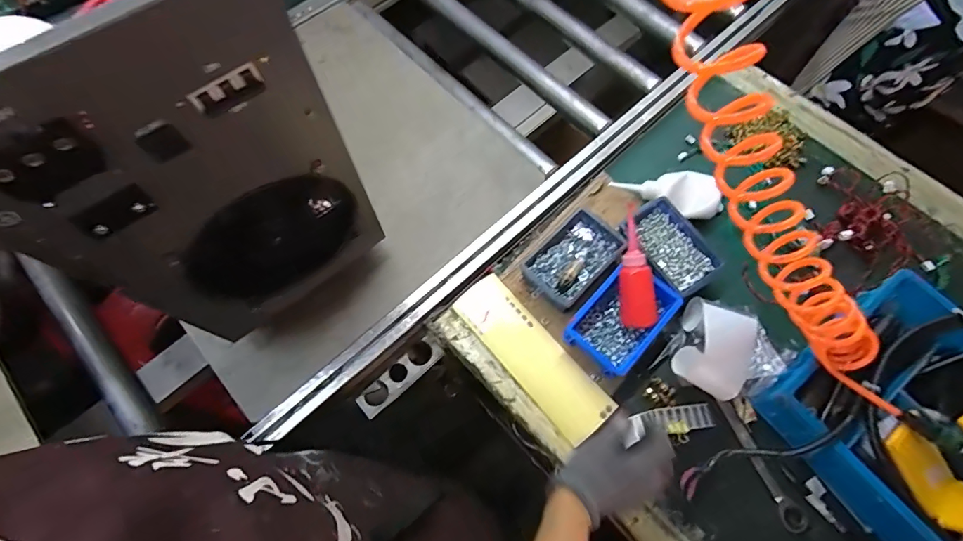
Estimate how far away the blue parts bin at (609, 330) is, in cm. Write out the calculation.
Edges: (661, 277), (594, 361)
Real span ~ 15.3 cm
Span in pixels = sqrt((661 - 594)**2 + (361 - 277)**2) = 107 px
Focal length ~ 440 px
Distance = focal length * real span / span in pixels = 440 * 15.3 / 107 = 62.9 cm
